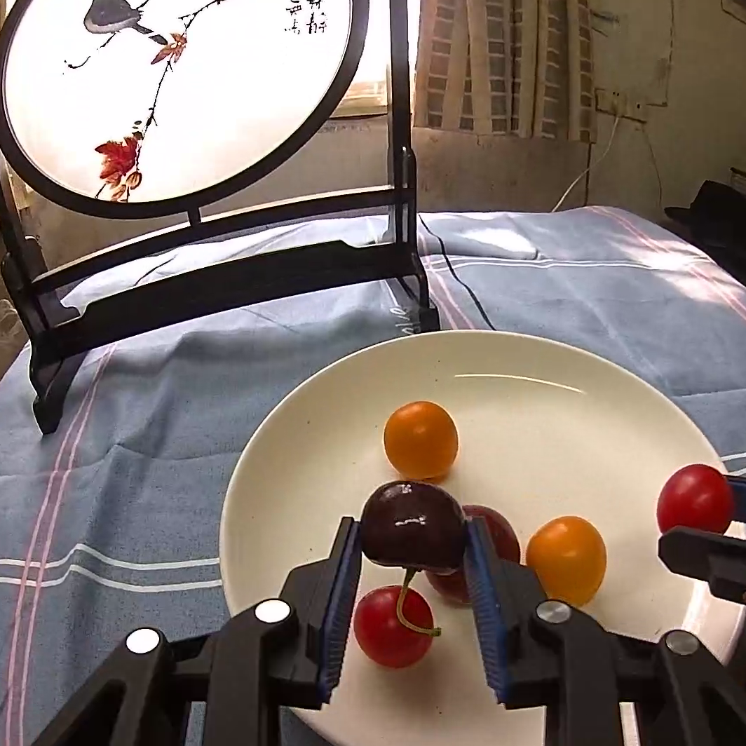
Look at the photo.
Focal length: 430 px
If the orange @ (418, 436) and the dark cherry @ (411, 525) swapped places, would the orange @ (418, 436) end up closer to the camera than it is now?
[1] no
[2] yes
2
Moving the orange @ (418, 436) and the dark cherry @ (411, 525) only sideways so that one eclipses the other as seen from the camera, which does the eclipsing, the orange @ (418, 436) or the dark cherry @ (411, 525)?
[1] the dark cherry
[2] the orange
1
